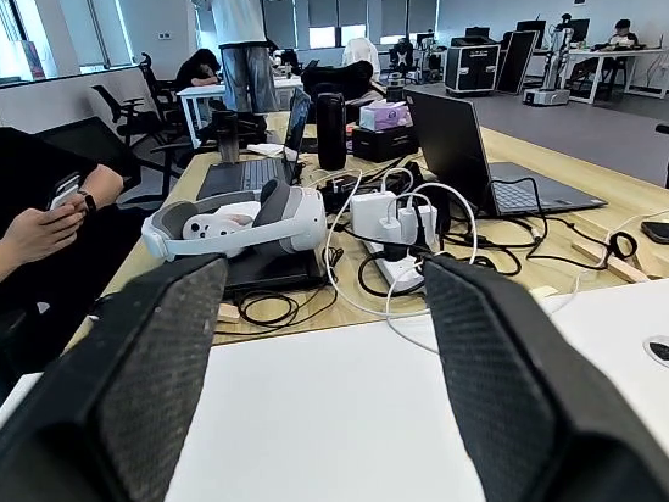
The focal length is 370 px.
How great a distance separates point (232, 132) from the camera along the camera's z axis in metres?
1.257

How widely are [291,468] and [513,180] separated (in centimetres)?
87.0

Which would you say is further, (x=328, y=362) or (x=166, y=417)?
(x=328, y=362)

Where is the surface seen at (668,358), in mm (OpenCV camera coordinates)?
(371, 120, 418)

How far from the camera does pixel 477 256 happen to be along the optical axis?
25.38 inches

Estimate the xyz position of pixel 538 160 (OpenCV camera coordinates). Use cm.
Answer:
(59.8, -26.7, 110.7)

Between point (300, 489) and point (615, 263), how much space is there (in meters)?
0.576

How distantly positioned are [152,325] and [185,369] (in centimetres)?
1.7

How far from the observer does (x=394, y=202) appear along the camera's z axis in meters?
0.614

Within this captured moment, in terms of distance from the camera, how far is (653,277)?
1.841ft

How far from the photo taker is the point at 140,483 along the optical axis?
0.060 m

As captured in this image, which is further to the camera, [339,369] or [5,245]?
[5,245]

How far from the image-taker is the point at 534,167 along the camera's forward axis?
104.8cm

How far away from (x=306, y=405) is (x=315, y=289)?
0.220m

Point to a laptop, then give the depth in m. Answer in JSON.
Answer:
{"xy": [473, 154], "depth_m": 0.737}

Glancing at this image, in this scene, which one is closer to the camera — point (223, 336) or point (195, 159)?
point (223, 336)

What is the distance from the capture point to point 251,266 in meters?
0.615

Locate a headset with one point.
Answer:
(238, 224)

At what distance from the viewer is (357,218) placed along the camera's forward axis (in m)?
0.625
